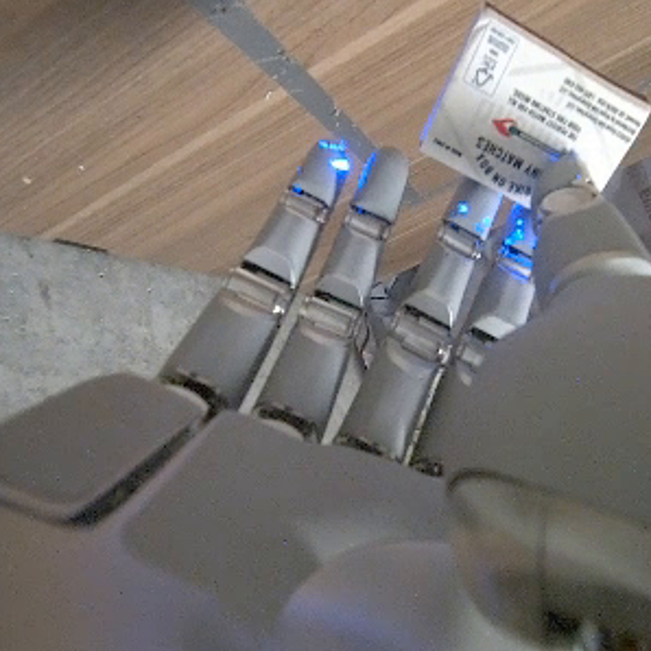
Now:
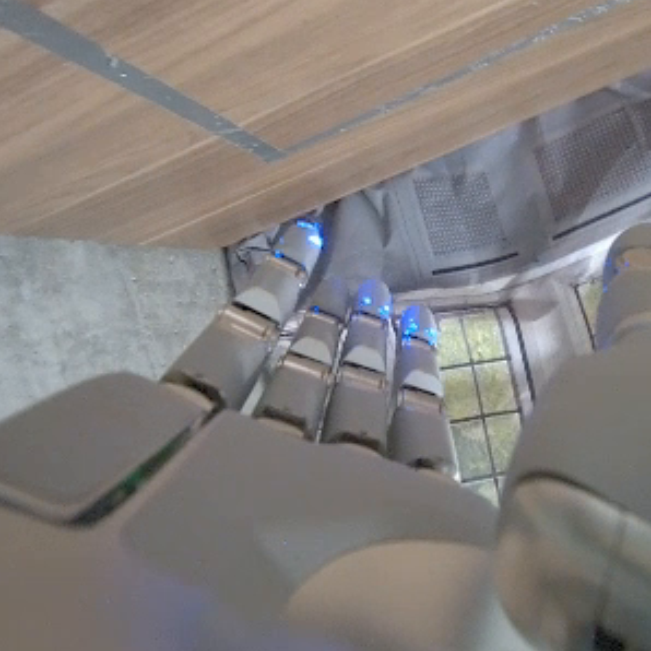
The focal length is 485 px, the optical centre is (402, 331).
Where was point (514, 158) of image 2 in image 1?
[620, 202]
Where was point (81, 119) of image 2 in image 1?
[296, 163]
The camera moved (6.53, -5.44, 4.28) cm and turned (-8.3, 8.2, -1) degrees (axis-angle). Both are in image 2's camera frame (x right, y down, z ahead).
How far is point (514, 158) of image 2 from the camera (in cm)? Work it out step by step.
Same point in image 1: (620, 202)
Lens distortion: small, but non-square pixels can throw off triangulation
Estimated depth: about 68.6 cm
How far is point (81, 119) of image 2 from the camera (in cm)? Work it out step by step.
Same point in image 1: (296, 163)
Lens distortion: small, but non-square pixels can throw off triangulation
Estimated depth: about 29.6 cm
